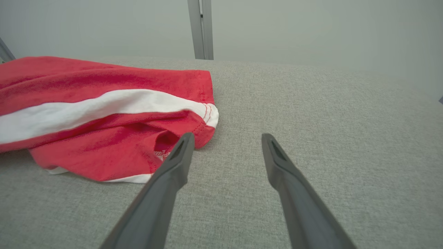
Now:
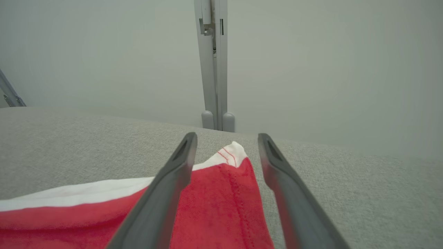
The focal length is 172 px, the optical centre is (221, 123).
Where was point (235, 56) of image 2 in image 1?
[219, 8]
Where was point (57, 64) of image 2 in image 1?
[60, 24]
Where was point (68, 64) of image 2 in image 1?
[70, 24]
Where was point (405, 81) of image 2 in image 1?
[346, 24]
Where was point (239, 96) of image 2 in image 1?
[224, 44]
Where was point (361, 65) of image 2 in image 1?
[313, 12]
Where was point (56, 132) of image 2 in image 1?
[94, 59]
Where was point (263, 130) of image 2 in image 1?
[244, 73]
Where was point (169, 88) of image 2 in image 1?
[165, 40]
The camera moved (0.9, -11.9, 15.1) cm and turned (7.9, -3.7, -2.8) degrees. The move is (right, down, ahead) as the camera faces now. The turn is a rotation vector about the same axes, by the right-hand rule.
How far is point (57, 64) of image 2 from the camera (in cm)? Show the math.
Match in image 1: (60, 24)
Lens distortion: too large to triangulate
Depth ≈ 61.0 cm
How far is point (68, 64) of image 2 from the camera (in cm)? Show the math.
Match in image 1: (70, 24)
Lens distortion: too large to triangulate
Depth ≈ 59.8 cm
